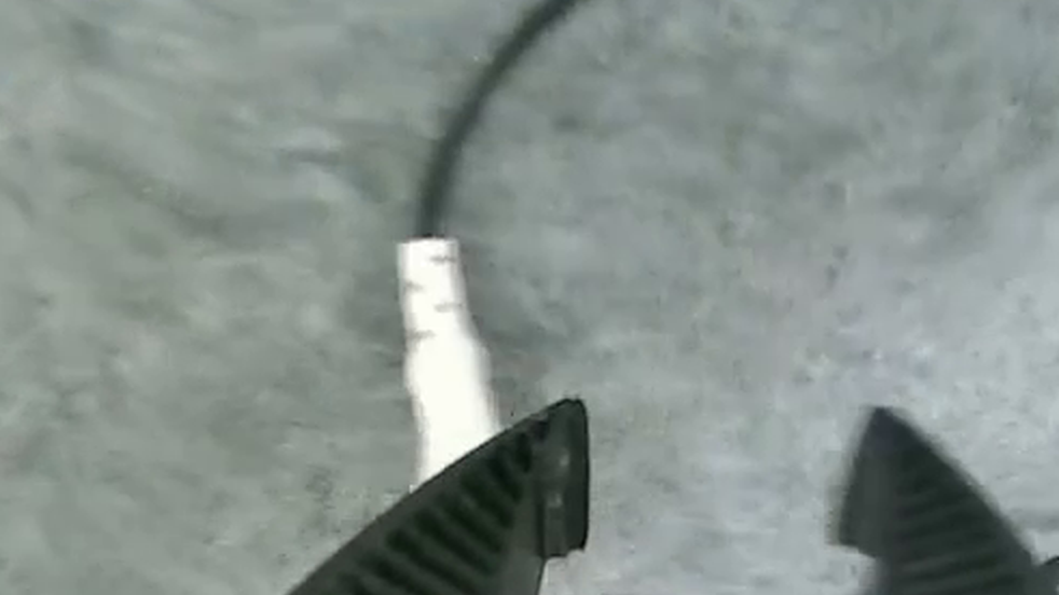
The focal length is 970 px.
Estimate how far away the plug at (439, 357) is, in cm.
15.4
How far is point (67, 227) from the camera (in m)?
0.143
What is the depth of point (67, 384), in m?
0.150
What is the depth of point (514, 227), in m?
0.158
